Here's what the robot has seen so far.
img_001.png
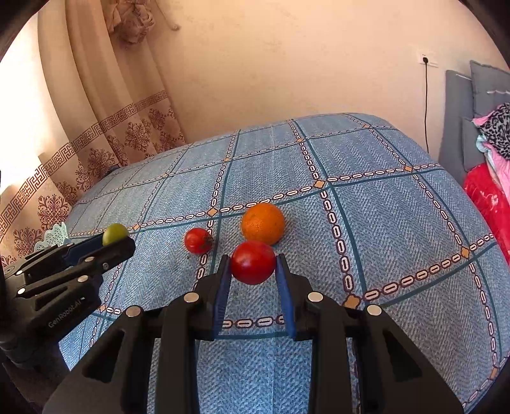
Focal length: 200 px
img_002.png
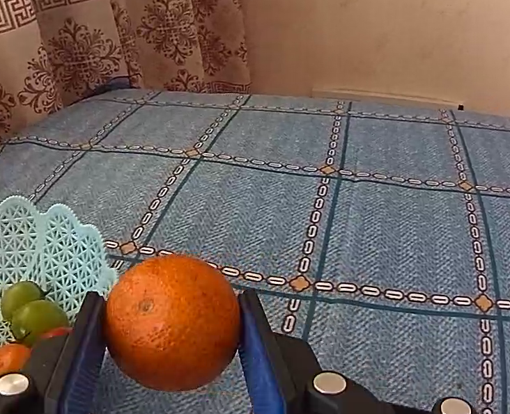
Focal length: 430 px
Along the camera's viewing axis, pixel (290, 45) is 1061 millimetres out.
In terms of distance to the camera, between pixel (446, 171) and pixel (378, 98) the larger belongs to pixel (378, 98).
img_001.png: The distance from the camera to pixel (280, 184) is 226 millimetres.
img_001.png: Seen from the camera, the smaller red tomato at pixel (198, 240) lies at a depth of 176 millimetres.
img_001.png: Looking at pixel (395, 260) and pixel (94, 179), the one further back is pixel (94, 179).
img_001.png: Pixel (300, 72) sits 775 millimetres from the camera.
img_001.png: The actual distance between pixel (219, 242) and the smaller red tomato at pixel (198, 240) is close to 24 millimetres.
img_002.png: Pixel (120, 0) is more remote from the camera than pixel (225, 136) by 198 millimetres.
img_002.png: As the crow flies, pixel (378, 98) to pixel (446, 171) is 764 millimetres.
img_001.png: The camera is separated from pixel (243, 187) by 246 millimetres.
